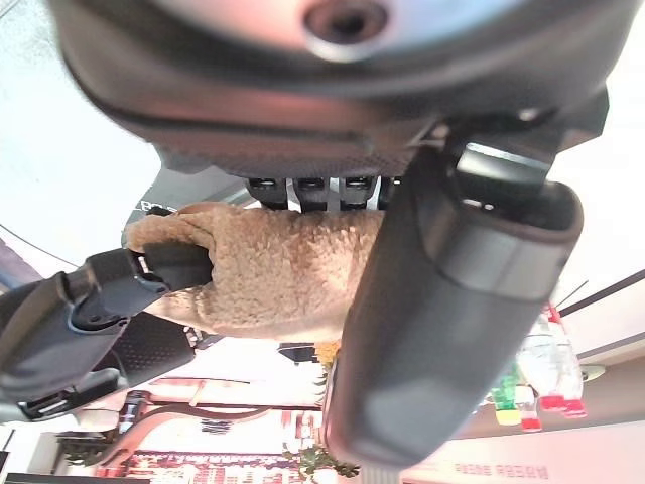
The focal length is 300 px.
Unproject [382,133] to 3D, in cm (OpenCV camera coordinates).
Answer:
(0.9, -2.5, 6.3)

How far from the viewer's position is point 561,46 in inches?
1.67

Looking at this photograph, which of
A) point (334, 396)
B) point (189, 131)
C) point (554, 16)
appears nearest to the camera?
point (554, 16)

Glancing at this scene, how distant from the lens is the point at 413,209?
0.208ft

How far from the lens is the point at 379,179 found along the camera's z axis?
122mm

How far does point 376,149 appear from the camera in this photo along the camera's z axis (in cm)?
7.0

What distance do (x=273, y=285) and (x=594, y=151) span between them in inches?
15.68

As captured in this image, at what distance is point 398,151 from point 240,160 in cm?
3.9

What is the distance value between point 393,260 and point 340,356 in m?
0.041

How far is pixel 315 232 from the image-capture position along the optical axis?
0.125 meters

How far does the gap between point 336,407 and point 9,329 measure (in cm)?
17.9

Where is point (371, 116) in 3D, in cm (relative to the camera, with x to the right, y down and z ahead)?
(0.6, -2.6, 5.7)

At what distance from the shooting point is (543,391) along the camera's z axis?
44.8cm

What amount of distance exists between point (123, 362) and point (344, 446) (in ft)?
0.602

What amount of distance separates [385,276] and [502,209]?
0.028 m

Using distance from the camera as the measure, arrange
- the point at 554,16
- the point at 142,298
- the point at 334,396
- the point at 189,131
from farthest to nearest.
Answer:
the point at 142,298 > the point at 334,396 > the point at 189,131 > the point at 554,16

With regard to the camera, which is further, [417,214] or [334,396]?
[334,396]

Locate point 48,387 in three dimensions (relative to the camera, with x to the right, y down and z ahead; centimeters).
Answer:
(-16.3, 7.4, 16.9)

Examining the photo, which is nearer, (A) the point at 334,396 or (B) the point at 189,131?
(B) the point at 189,131

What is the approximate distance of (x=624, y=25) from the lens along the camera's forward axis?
0.045 m

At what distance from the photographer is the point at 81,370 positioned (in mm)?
170

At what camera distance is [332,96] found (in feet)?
0.176
